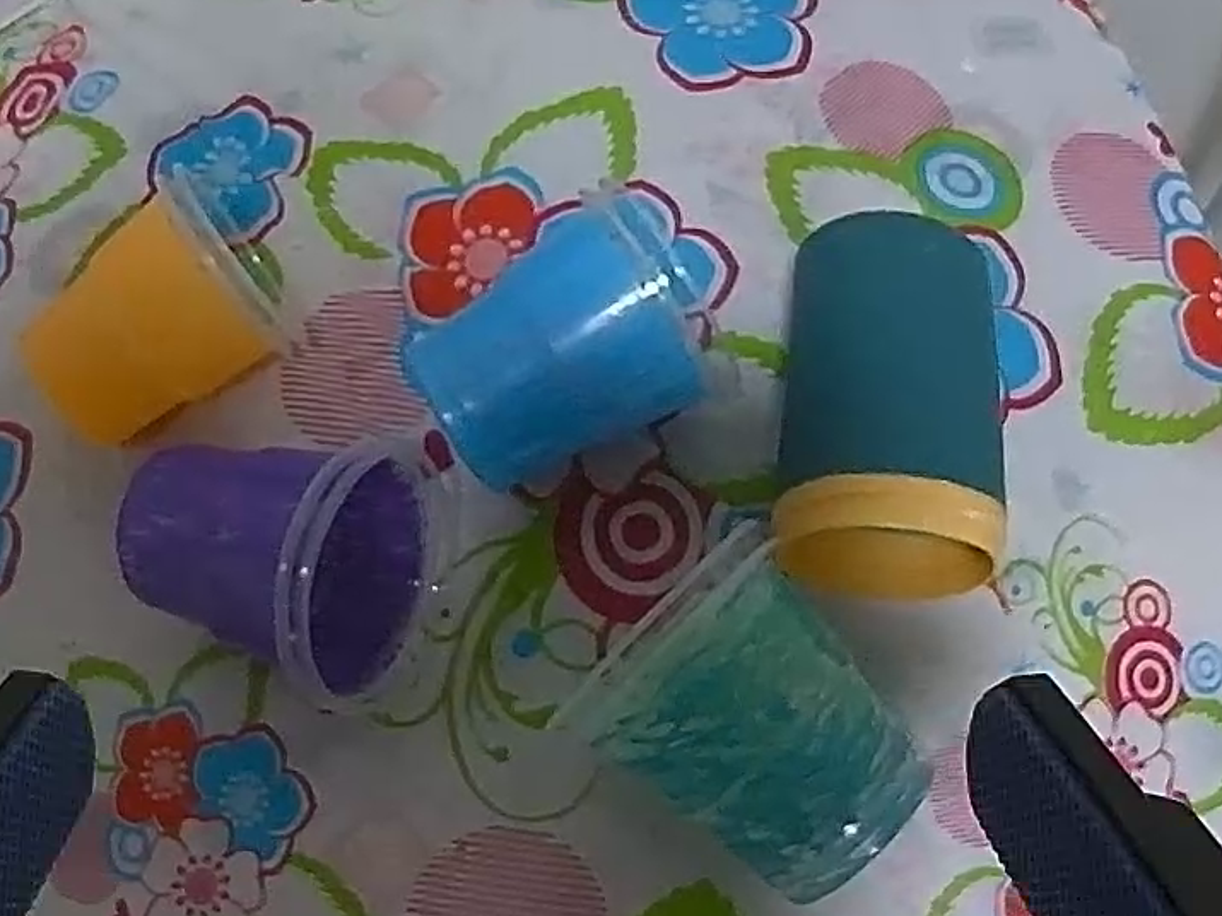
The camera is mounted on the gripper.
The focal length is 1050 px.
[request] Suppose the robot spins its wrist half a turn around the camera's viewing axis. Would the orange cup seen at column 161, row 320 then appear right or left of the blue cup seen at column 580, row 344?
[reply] Right
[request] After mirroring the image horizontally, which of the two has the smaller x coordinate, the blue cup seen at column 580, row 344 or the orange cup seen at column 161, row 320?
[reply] The blue cup
